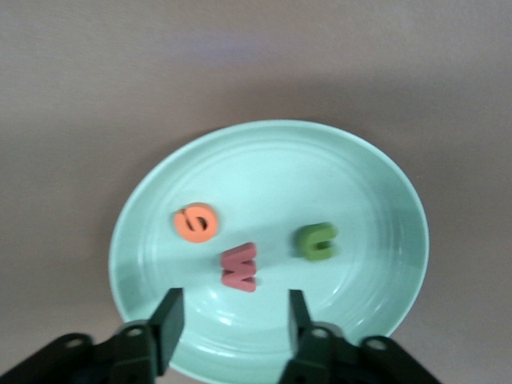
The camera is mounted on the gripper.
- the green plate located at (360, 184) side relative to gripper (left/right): right
